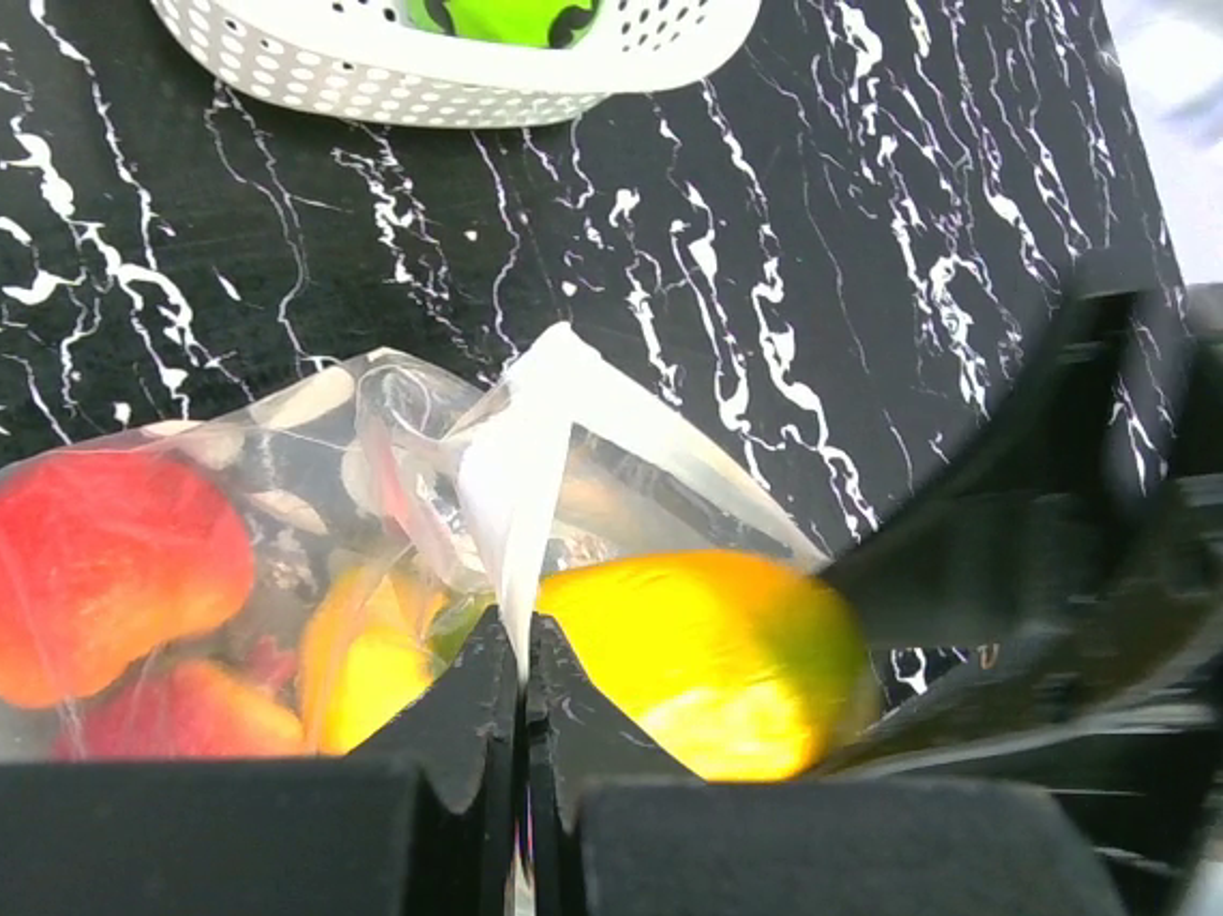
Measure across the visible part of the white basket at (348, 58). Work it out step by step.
Physical size ~ 18.3 cm
Edges: (204, 64), (719, 64)
Size in pixels = 719 - 204 = 515 px
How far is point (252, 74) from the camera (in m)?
0.284
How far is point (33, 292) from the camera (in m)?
0.276
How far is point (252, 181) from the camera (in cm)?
31.1
